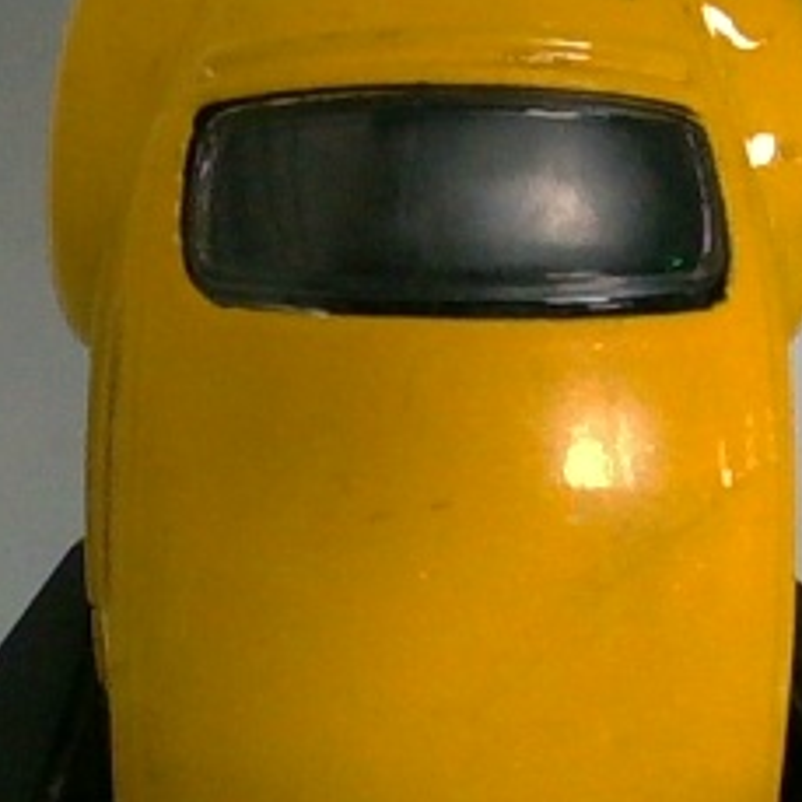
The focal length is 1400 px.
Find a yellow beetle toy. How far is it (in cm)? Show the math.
Location: (446, 106)
Edge pixels: (94, 413), (791, 405)
Size in the image = √((791 − 94)² + (413 − 405)²) = 697 px
True size ≈ 3.6 cm
Distance from the camera = focal length × true size ÷ size in the image = 1400 × 3.6 ÷ 697 = 7.2 cm
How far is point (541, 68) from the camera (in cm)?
7.0
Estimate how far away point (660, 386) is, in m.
0.068
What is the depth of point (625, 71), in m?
0.071
